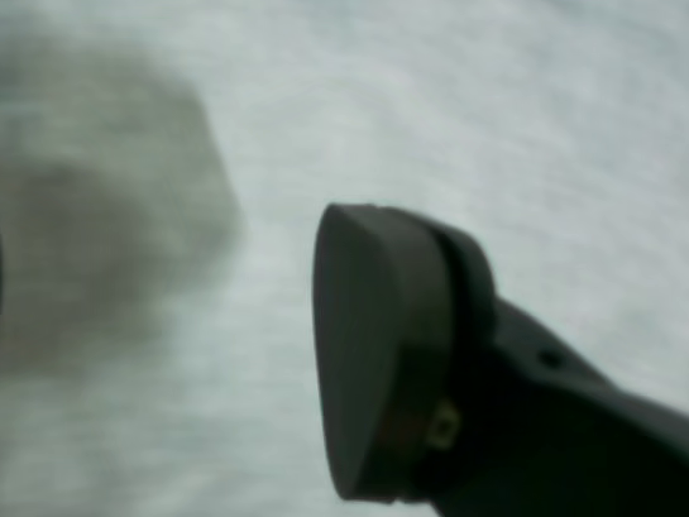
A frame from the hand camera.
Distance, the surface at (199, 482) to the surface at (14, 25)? Best guess: 10.2 cm.
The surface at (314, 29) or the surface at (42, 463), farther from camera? The surface at (314, 29) is farther.
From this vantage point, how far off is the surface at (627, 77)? The depth is 17.9 cm.
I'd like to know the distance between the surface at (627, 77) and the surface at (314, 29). 7.5 cm or so.
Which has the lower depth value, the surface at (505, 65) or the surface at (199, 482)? It looks like the surface at (199, 482) is nearer.
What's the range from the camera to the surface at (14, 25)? 13.0 cm, roughly.
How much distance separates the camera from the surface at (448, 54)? Estimated at 16.3 cm.
